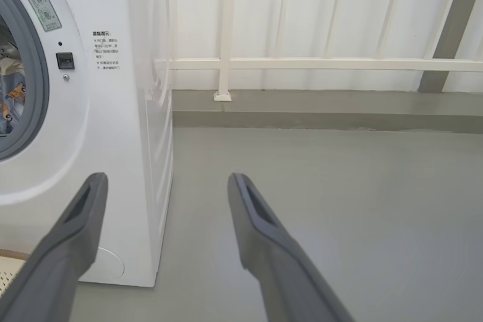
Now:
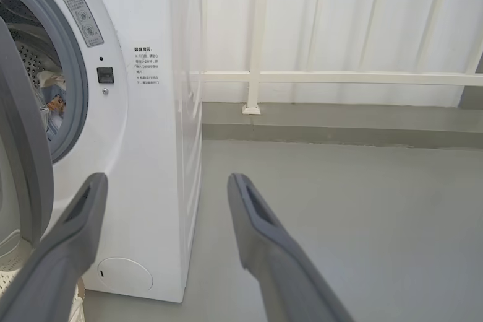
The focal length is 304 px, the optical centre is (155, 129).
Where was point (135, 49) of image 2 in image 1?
[93, 33]
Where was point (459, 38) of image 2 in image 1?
[418, 25]
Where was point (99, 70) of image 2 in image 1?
[58, 55]
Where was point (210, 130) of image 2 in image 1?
[181, 117]
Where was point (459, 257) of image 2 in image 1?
[416, 232]
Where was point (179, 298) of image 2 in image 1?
[151, 282]
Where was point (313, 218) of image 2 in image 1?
[281, 200]
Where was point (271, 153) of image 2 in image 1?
[242, 139]
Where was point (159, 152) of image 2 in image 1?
[124, 138]
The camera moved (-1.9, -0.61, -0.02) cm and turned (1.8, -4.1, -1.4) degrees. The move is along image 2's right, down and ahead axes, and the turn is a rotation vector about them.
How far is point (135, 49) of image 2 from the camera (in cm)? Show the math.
In image 1: (93, 33)
Lens distortion: small
Corrected for the turn = (93, 33) rotated by (-1.8, 4.1, 1.4) degrees = (118, 43)
Shift in x = 118 − 135 = -17 px
Pixels from centre = 118 − 155 = -37 px
Depth = (focal length × move right − pixels from centre × move ahead) ÷ shift = (304 × (-1.9) − (-37) × (-0.02)) ÷ (-17) = (-577.6 − 0.74) ÷ (-17) = -578.34 ÷ (-17) = 34.0 cm
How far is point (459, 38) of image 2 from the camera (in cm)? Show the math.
In image 1: (418, 25)
Lens distortion: too large to triangulate
Estimated depth ≈ 91.7 cm
